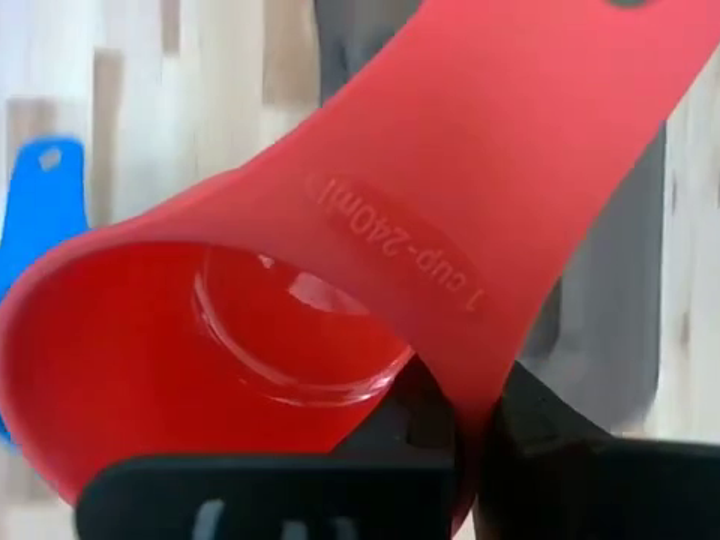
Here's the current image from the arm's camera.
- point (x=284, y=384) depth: 13 cm
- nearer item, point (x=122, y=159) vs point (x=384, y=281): Point (x=384, y=281)
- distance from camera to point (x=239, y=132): 26 cm
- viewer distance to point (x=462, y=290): 8 cm
